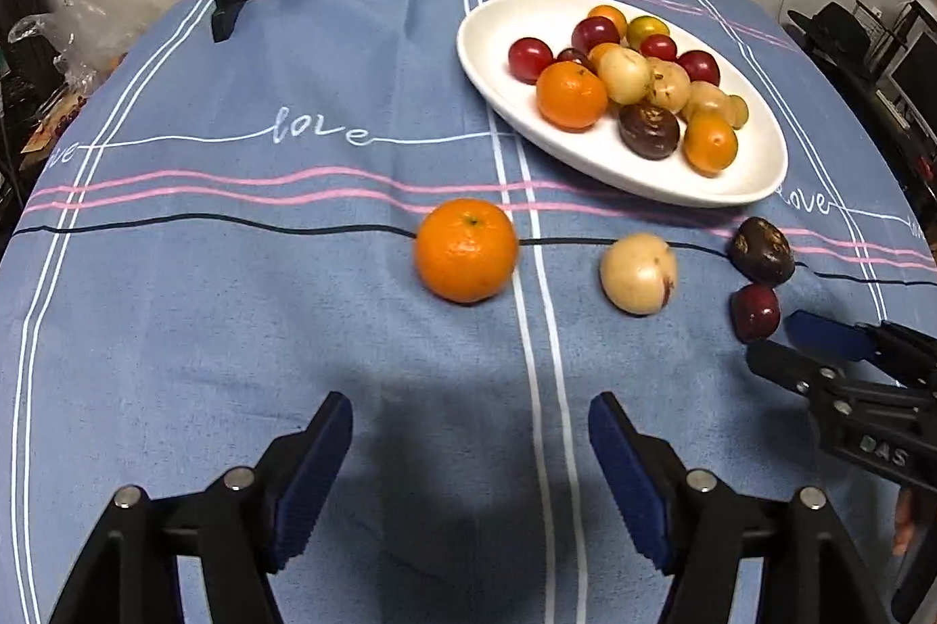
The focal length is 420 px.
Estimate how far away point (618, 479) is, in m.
0.089
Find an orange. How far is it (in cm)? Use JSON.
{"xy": [467, 242], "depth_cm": 16.8}
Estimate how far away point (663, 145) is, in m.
0.224
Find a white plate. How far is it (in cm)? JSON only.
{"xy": [545, 16], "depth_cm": 29.6}
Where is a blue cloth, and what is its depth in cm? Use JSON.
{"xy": [189, 318], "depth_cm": 16.9}
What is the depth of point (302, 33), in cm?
28.4
